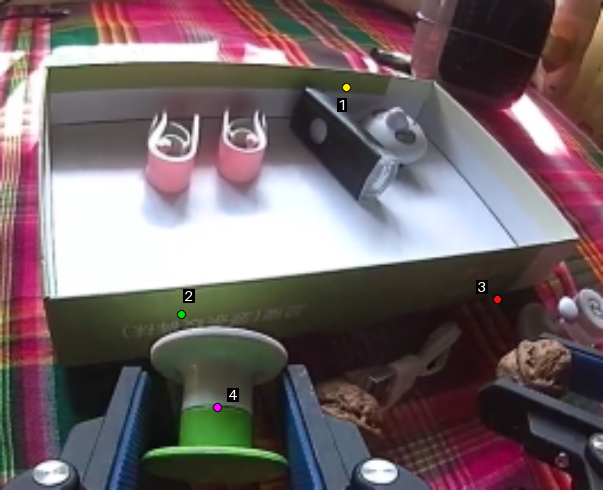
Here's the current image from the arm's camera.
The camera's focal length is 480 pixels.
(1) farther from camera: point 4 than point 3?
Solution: Nope
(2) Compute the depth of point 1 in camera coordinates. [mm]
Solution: About 279 millimeters from the camera.
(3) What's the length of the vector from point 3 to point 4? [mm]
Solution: That's roughly 171 millimeters.
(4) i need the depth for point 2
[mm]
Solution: 136 millimeters from the camera.
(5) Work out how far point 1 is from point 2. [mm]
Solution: That's roughly 194 millimeters.
